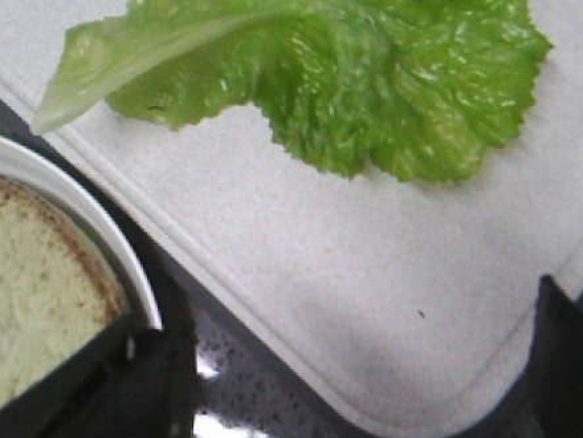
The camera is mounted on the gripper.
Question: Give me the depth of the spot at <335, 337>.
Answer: about 218 millimeters

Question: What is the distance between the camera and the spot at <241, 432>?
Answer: about 220 millimeters

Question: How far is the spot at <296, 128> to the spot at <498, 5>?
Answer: about 81 millimeters

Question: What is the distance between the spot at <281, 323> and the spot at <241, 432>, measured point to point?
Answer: about 37 millimeters

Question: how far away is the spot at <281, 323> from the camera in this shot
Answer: about 218 millimeters

